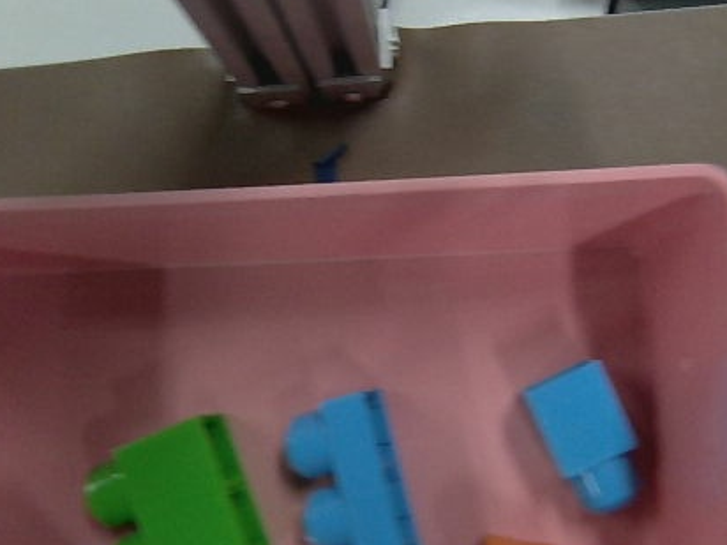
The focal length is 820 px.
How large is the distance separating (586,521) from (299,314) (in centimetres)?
15.4

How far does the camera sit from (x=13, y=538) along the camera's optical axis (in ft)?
1.204

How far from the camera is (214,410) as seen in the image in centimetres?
36.4

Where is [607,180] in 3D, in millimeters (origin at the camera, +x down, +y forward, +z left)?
(-29, 255, -77)

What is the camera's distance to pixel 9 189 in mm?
390

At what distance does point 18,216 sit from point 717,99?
0.287m

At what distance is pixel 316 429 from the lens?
0.333 m

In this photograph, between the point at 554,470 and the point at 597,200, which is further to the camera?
the point at 554,470

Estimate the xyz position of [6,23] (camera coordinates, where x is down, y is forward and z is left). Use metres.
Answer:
(-0.150, 0.519, 0.215)

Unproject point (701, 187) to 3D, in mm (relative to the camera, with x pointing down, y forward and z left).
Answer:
(-28, 258, -110)

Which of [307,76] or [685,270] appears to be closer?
[685,270]

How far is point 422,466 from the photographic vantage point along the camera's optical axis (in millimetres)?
350

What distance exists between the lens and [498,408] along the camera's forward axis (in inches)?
13.73

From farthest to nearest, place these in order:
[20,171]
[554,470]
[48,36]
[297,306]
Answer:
1. [48,36]
2. [20,171]
3. [297,306]
4. [554,470]

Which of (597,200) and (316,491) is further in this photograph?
(316,491)

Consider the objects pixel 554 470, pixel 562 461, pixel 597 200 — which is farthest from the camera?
pixel 554 470

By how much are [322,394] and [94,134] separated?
15.9 centimetres

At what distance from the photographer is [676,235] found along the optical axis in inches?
11.83

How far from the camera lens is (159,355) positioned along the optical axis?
370 mm

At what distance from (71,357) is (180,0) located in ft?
0.574

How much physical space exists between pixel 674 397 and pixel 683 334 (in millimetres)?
28

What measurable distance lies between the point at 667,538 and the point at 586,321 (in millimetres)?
96

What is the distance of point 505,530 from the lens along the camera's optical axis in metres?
0.342
